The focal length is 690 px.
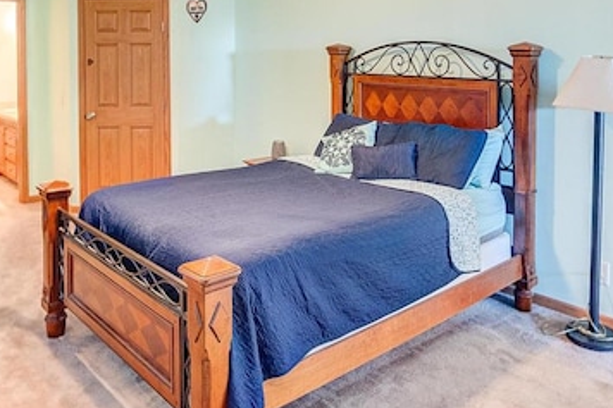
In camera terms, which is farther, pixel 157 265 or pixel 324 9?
pixel 324 9

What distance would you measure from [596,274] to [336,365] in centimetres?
165

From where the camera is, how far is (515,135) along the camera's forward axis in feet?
13.2

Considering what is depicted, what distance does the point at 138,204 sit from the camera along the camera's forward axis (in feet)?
11.1

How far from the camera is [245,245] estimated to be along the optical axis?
2.69 meters

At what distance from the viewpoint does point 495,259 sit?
3920 millimetres

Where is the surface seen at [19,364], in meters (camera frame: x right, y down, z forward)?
(-1.41, 0.79, 3.36)

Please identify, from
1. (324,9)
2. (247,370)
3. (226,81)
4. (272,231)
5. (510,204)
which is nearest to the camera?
(247,370)

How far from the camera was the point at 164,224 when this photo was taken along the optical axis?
9.94 ft

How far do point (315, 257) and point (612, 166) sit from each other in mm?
1935

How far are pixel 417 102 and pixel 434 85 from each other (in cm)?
17

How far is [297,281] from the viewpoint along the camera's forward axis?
2.66 m

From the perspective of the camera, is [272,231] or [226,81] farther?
[226,81]

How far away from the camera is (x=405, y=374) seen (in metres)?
3.30

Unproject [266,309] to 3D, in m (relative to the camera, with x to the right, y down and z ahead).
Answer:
(-0.15, 0.38, 2.50)

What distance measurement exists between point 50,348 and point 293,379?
1.55 meters

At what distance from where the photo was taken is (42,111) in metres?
6.85

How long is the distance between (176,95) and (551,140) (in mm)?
3538

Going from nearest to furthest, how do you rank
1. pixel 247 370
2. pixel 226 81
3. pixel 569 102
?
pixel 247 370, pixel 569 102, pixel 226 81

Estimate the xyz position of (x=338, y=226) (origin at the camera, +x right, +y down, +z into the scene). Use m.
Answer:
(0.14, 0.10, 3.02)

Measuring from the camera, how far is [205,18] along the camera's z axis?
6.37 m

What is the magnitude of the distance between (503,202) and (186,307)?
2.32 m

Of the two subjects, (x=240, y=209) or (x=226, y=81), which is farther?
(x=226, y=81)
